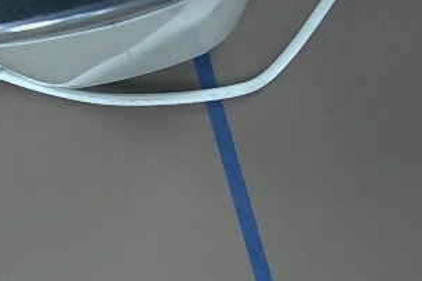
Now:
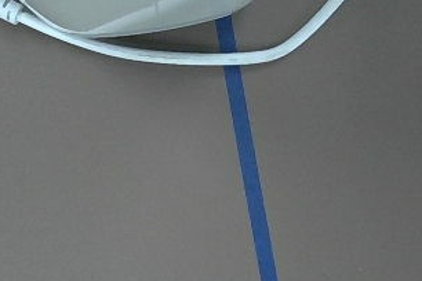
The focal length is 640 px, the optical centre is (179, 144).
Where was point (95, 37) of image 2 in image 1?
[76, 88]
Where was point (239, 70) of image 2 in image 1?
[221, 105]
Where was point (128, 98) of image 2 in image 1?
[115, 142]
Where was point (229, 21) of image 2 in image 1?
[207, 57]
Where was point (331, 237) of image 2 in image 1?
[329, 259]
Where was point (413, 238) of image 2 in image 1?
[409, 253]
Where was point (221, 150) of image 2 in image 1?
[211, 184]
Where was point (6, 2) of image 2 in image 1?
out of view
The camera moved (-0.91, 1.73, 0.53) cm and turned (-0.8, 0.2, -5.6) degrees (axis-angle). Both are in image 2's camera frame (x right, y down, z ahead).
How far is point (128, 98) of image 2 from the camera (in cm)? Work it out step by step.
In image 1: (115, 142)
Lens distortion: small
With the camera's turn undone = (115, 142) rotated by (0.8, -0.2, 5.6) degrees = (114, 127)
Disparity in y = 127 - 98 = 29 px
Pixels from centre = 127 - 144 = -17 px
Depth = (focal length * move down - pixels from centre * move ahead) / disparity = (640 * 1.73 - (-17) * 0.53) / 29 = (1107.2 - (-9.01)) / 29 = 1116.21 / 29 = 38.5 cm
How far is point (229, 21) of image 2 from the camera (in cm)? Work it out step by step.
In image 1: (207, 57)
Lens distortion: small
With the camera's turn undone = (207, 57) rotated by (0.8, -0.2, 5.6) degrees = (214, 51)
Disparity in y = 51 - 21 = 30 px
Pixels from centre = 51 - 144 = -93 px
Depth = (focal length * move down - pixels from centre * move ahead) / disparity = (640 * 1.73 - (-93) * 0.53) / 30 = (1107.2 - (-49.29)) / 30 = 1156.49 / 30 = 38.5 cm
